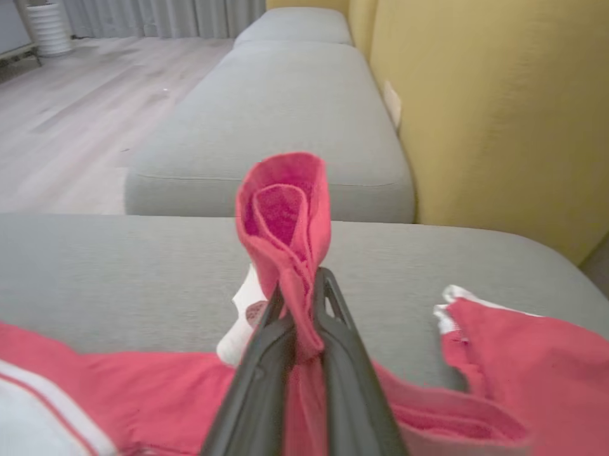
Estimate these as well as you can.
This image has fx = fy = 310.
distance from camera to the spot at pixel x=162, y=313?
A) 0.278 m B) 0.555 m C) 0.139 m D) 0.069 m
A
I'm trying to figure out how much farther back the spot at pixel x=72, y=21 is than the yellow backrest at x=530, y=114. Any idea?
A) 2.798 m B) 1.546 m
A
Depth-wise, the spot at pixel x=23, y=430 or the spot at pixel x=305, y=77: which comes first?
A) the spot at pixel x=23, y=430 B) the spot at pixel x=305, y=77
A
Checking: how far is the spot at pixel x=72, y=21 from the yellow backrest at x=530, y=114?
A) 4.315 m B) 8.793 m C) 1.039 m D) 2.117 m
A
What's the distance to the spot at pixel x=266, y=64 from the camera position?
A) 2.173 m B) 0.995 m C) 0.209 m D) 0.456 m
B
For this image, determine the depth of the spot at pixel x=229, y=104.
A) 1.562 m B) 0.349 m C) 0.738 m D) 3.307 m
C
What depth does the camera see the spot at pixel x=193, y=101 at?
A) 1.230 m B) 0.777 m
B
